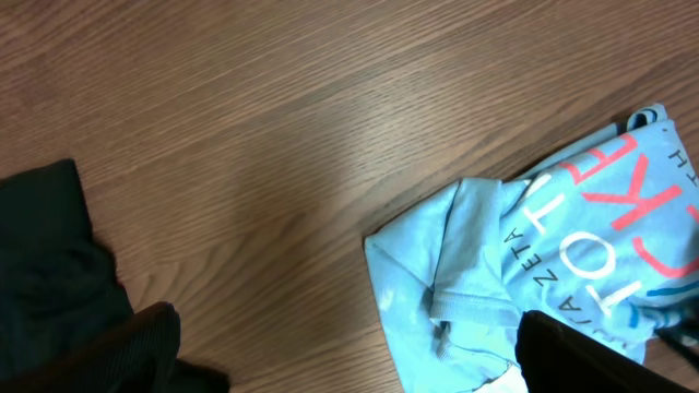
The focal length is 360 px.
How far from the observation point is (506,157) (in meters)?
0.312

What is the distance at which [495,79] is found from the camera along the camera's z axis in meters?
0.307

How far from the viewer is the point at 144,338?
0.262ft

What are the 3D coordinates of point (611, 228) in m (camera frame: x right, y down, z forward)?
(0.218, 0.026, 0.295)

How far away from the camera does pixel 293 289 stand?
12.46 inches

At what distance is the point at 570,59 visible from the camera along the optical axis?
30.7 cm

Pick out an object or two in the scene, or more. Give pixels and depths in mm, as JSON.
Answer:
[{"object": "shirt", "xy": [546, 240], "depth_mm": 298}]

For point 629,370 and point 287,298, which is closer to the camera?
point 629,370

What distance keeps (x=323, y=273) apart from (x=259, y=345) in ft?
0.290

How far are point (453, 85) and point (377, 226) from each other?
13.9 cm

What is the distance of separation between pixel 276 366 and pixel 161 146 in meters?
0.221

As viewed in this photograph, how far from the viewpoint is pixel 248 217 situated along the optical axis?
0.312m

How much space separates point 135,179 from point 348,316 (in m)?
0.223

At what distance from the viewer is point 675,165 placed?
0.292m

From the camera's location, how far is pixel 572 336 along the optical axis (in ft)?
0.248

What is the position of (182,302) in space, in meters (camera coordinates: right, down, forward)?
(-0.151, 0.094, 0.316)
